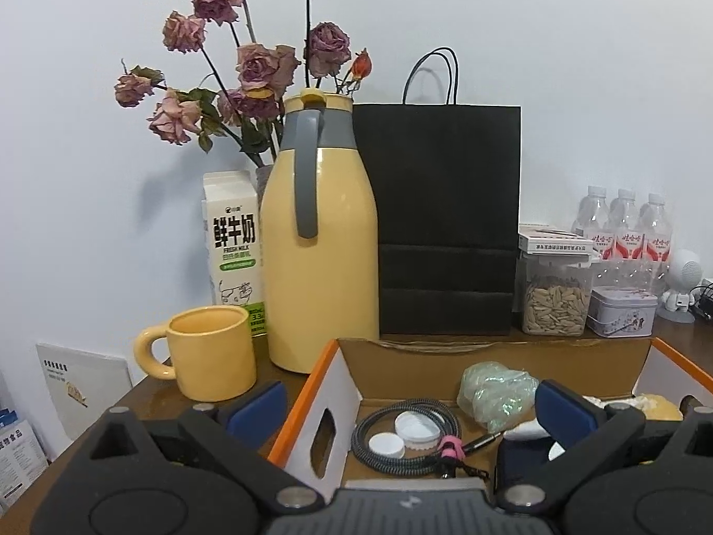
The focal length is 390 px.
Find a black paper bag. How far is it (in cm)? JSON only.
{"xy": [441, 168], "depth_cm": 51.8}
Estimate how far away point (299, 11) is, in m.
0.544
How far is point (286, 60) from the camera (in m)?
0.396
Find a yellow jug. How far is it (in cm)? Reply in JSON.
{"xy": [316, 207], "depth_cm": 35.9}
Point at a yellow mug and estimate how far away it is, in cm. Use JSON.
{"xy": [209, 340], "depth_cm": 34.0}
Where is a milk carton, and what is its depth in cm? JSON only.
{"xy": [230, 205], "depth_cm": 46.8}
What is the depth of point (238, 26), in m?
0.547
